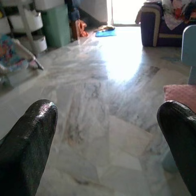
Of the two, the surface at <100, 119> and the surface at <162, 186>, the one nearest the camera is the surface at <162, 186>.
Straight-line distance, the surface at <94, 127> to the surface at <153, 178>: 49 cm.
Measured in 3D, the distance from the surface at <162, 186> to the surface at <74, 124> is 67 cm.
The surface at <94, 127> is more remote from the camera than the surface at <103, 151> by 16 cm.
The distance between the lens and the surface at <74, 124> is 121 cm.
